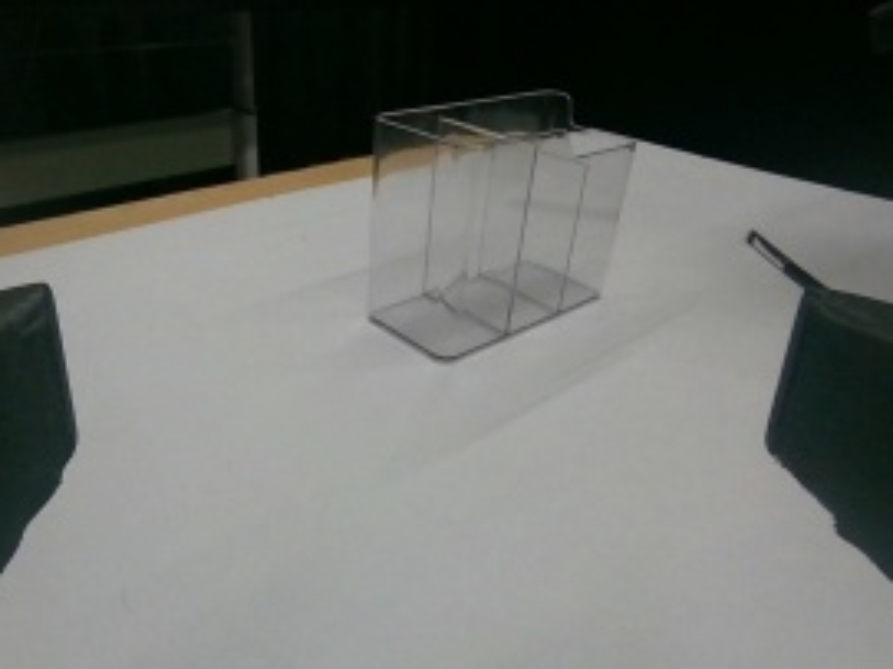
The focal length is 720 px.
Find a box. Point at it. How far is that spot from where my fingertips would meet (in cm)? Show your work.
Where the fingertips would meet: at (404, 308), depth: about 10.8 cm
Box: at (499, 219), depth: about 31.6 cm
Forward = object depth - fingertip depth = 31.6 - 10.8 = 20.8 cm
Right of the fingertips: about 5.1 cm
Down from the fingertips: about -4.9 cm
Distance = sqrt(forward^2 + right^2 + down^2) = sqrt(20.8^2 + 5.1^2 + (-4.9)^2) = 22.0 cm
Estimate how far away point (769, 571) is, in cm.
23.0
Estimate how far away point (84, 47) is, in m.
1.61
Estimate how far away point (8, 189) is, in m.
1.63
